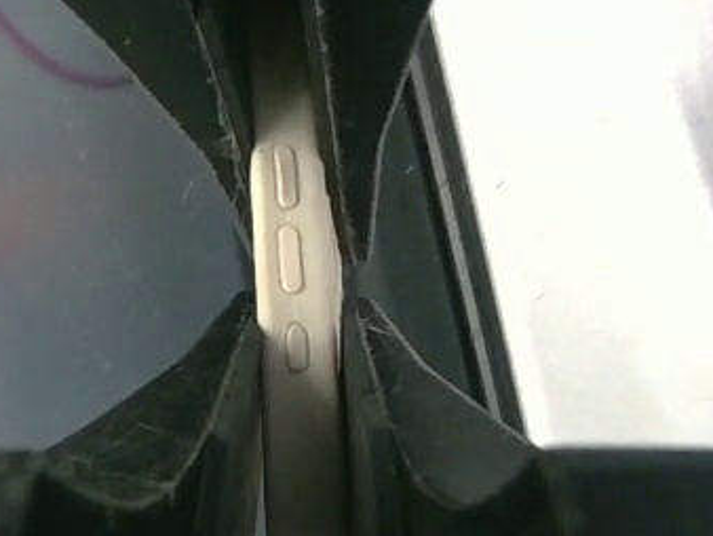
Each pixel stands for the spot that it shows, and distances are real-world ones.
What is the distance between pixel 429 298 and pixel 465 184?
0.195 ft

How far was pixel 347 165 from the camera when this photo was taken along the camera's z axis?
0.135 meters

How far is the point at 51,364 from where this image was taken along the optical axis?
62.5cm

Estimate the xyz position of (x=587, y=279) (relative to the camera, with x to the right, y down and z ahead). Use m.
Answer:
(0.100, 0.005, 0.367)

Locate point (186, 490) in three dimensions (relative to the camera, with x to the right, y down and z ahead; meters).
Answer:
(-0.013, 0.017, 0.066)

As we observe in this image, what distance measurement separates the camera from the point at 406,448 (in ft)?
0.267

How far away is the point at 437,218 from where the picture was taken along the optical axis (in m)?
0.412

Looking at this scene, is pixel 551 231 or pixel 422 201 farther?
pixel 422 201

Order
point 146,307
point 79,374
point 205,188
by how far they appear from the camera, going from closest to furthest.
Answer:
point 205,188
point 146,307
point 79,374

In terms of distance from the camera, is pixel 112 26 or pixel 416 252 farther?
pixel 416 252

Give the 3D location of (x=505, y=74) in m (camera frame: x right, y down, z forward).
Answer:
(0.069, -0.090, 0.384)

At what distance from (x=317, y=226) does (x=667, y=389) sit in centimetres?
26.3

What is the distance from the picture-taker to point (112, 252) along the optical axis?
57.2 centimetres

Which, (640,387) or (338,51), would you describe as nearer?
(338,51)

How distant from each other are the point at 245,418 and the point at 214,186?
41.5cm

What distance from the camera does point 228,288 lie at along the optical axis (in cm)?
50.2

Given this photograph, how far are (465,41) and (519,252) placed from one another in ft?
0.342

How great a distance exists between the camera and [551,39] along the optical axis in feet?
1.209

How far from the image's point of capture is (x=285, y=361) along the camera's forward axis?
126mm

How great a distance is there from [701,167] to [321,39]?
0.872 feet

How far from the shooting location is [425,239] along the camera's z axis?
41.6cm

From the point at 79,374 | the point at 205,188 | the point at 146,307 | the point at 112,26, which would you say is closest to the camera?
the point at 112,26

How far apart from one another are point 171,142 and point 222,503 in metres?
0.474
